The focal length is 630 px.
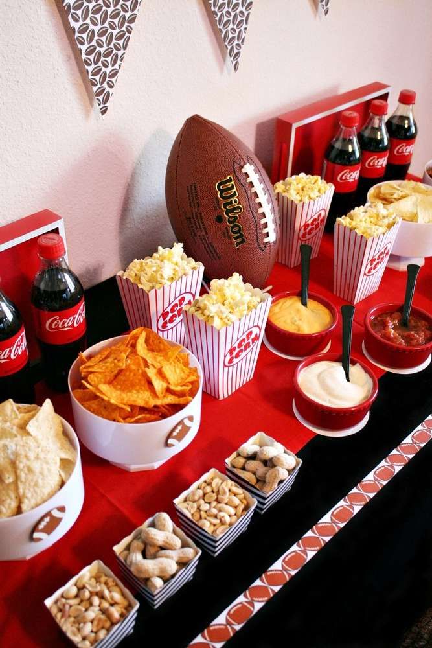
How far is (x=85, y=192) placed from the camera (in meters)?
1.37

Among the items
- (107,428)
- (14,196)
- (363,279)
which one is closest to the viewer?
(107,428)

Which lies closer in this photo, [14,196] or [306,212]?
[14,196]

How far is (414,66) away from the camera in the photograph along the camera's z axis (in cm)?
226

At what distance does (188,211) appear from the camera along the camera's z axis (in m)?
1.35

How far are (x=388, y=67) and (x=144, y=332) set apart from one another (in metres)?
1.49

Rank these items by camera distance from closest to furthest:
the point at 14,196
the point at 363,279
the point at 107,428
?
the point at 107,428 < the point at 14,196 < the point at 363,279

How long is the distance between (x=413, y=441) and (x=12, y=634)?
2.56ft

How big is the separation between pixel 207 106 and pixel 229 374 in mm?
715

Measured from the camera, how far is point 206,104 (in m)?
1.54

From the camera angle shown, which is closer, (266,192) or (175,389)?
(175,389)

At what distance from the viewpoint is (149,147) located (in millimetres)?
1462

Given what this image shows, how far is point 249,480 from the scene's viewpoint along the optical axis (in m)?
1.02

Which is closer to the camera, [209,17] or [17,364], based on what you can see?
[17,364]

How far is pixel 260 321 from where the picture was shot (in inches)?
47.8

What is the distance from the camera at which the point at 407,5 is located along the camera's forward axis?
203 centimetres

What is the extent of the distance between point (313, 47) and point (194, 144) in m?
0.67

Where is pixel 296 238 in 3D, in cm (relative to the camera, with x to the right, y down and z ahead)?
(21, -22, 159)

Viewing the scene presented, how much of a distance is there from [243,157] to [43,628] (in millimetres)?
955

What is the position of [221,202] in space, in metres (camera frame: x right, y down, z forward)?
(0.01, -0.26, 1.32)

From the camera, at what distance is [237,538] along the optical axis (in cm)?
101

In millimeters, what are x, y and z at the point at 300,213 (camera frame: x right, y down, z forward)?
(207, -271, 1538)

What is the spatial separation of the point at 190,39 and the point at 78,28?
33 centimetres
